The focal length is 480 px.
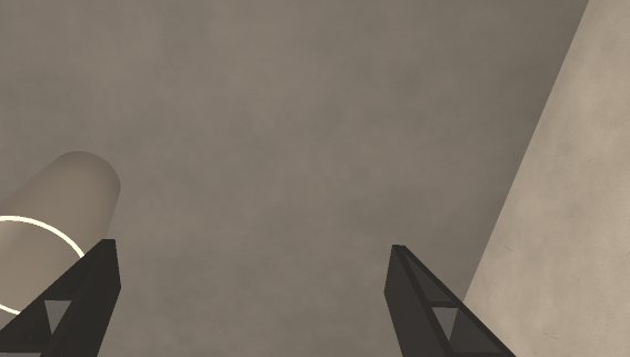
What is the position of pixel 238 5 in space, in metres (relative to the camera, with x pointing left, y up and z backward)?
(0.048, 0.107, -0.288)

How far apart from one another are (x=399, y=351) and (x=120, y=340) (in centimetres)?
25.7

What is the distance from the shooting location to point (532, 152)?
0.35m

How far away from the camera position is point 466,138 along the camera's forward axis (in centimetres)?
34.8

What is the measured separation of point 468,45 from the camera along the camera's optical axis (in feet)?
1.03

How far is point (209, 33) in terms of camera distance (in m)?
0.30

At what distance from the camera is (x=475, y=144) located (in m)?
0.35

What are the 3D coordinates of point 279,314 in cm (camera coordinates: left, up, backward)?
(3.2, -11.9, -42.4)

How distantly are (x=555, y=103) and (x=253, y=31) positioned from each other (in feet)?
0.66

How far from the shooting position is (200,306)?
0.41 metres

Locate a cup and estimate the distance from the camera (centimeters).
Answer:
(33, 250), 30.7 centimeters

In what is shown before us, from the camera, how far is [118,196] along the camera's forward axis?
0.34 metres

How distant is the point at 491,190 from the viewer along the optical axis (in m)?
0.37
